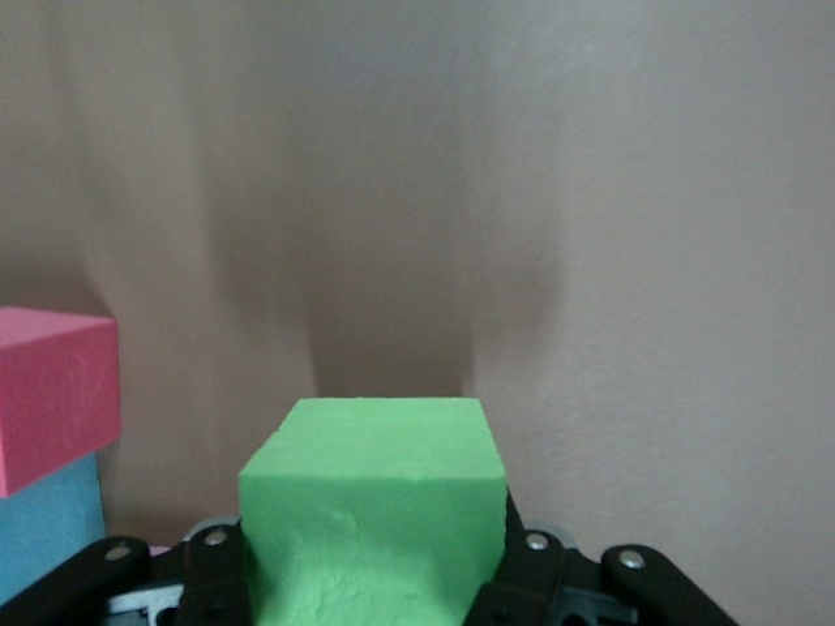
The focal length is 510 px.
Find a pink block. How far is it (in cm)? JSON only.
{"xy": [59, 357], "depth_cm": 20.6}
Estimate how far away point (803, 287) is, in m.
0.188
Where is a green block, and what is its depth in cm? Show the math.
Position in the image: (372, 498)
Opposite edges: (242, 511), (504, 511)
Apparent size = 504 - 242 = 262 px
Physical size ≈ 5.7 cm
Depth = focal length × physical size / apparent size = 510 × 5.7 / 262 = 11.1 cm
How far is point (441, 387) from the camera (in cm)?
21.6
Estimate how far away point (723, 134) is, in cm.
18.5
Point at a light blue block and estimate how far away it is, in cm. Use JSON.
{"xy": [54, 518], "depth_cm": 22.6}
